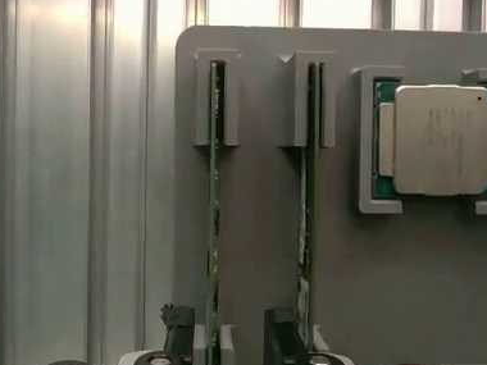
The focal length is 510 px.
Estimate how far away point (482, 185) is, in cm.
19.8
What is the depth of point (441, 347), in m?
0.21
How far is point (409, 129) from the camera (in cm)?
19.6
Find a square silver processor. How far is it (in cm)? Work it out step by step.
Pixel: (442, 121)
Endpoints: (442, 85), (442, 195)
Size in pixels = 195 - 85 = 110 px
True size ~ 4.3 cm
Distance = focal length * true size / size in pixels = 510 * 4.3 / 110 = 19.9 cm
